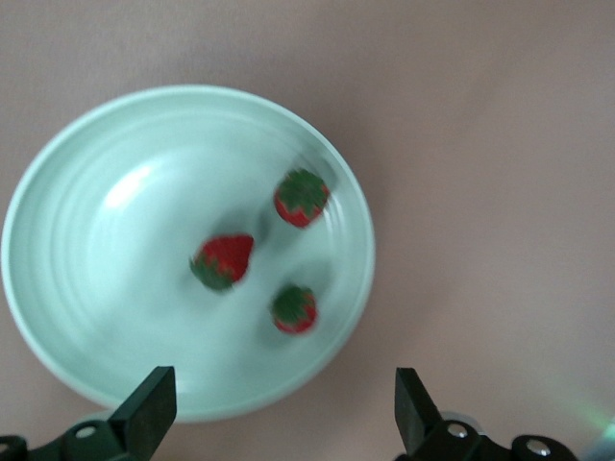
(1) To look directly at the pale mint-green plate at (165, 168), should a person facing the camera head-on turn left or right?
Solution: Right.
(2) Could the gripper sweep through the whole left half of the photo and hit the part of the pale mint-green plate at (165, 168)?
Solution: Yes.
